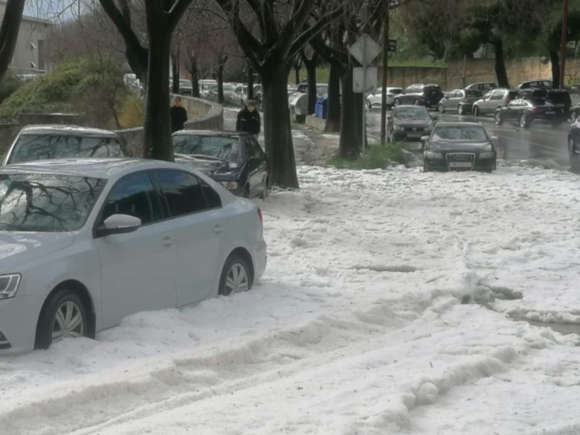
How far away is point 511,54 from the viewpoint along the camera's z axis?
7687 centimetres

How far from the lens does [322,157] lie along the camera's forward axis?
32.9 meters

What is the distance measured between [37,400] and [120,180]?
284cm

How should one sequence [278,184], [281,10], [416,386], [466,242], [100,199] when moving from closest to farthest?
[416,386] → [100,199] → [466,242] → [278,184] → [281,10]

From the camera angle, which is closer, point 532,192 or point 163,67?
point 163,67

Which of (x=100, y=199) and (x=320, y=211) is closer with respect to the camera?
(x=100, y=199)

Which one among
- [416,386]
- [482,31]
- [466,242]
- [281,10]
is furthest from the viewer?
[482,31]

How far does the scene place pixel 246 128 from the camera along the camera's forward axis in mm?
25006

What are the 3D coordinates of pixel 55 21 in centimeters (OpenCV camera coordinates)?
(-399, -333, 1789)

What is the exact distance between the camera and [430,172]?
27261 mm

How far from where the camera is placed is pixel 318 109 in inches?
2171

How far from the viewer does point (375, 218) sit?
18049 millimetres

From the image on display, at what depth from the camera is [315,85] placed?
187ft

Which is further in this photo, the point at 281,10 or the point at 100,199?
the point at 281,10

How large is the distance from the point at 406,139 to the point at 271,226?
2507cm

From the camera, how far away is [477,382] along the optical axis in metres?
7.71

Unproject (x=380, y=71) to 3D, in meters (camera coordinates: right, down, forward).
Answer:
(6.33, -10.26, 73.83)

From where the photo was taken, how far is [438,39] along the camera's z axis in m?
68.9

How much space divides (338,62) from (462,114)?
34711mm

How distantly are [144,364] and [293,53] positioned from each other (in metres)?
16.9

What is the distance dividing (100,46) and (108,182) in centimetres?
3057

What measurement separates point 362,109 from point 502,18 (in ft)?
98.2

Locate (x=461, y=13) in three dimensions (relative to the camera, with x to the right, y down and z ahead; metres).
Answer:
(5.84, -6.93, 35.85)
